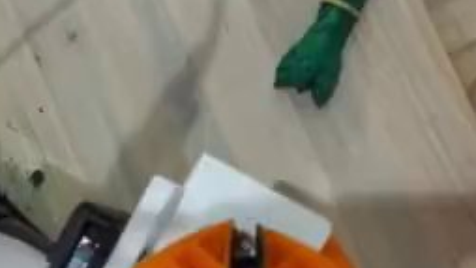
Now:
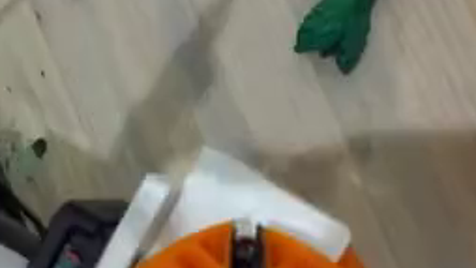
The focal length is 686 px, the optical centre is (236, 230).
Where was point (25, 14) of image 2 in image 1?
[25, 56]
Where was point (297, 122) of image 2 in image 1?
[277, 151]
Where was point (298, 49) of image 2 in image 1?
[277, 85]
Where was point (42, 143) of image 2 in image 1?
[39, 174]
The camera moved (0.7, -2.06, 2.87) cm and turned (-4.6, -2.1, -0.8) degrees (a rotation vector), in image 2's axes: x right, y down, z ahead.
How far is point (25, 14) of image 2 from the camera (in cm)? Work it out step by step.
Match in image 1: (25, 56)
Lens distortion: small
With the camera's turn undone = (25, 56) rotated by (4.6, 2.1, 0.8) degrees = (50, -5)
Shift in x = 50 - 25 = 25 px
Pixels from centre = 50 - 236 = -186 px
Depth = (focal length * move right - pixels from centre * move ahead) / shift = (686 * 0.7 - (-186) * 2.87) / 25 = (480.2 - (-533.82)) / 25 = 1014.02 / 25 = 40.6 cm
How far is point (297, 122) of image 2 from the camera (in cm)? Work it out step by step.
Match in image 1: (277, 151)
Lens distortion: small
With the camera's turn undone = (277, 151) rotated by (4.6, 2.1, 0.8) degrees = (304, 95)
Shift in y = 95 - 122 = -27 px
Pixels from centre = 95 - 230 = -135 px
Depth = (focal length * move down - pixels from centre * move ahead) / shift = (686 * (-2.06) - (-135) * 2.87) / (-27) = (-1413.16 - (-387.45)) / (-27) = -1025.71 / (-27) = 38.0 cm
